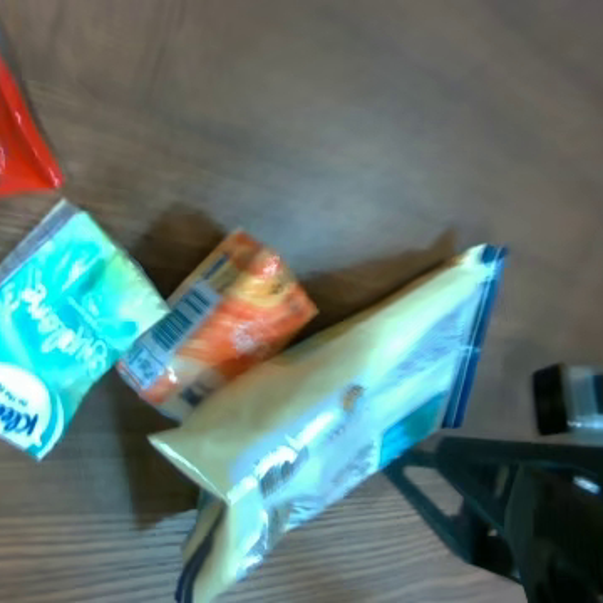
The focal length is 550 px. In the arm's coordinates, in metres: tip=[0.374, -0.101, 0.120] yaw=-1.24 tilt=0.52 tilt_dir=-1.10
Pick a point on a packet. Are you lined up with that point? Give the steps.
Packet: pixel (66, 302)
Going straight down, the gripper lands at: (77, 299)
Offset right in the image ≈ -0.004 m
Offset up in the image ≈ -0.001 m
Image right, in the arm's axes = (cos(yaw), sin(yaw)) = (cos(-1.24), sin(-1.24)) = (0.325, -0.946)
Image up, in the arm's axes = (-sin(yaw), cos(yaw)) = (0.946, 0.325)
Move = offset right * image right + offset up * image up = -0.004 * (0.325, -0.946) + (-0.001) * (0.946, 0.325) = (-0.002, 0.003) m
Goal = tip + move = (0.374, -0.101) + (-0.002, 0.003) = (0.372, -0.098) m
Length of the move = sqrt((-0.002)^2 + 0.003^2) = 0.004 m
Lined up (within 0.02 m)? 0.004 < 0.02, so yes
